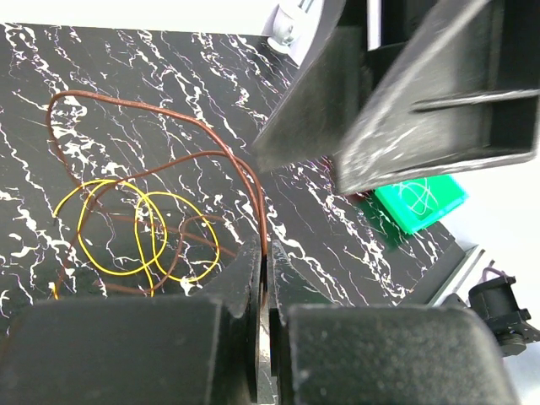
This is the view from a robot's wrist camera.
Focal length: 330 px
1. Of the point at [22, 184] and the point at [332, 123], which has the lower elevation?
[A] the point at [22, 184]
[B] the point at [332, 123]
[A]
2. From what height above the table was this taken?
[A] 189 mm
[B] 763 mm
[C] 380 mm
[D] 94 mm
[C]
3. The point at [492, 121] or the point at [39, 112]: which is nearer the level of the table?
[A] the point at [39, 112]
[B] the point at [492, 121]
[A]
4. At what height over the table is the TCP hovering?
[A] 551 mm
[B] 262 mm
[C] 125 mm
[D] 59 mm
[B]
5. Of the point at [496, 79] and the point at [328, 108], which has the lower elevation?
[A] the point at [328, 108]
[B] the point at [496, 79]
[A]
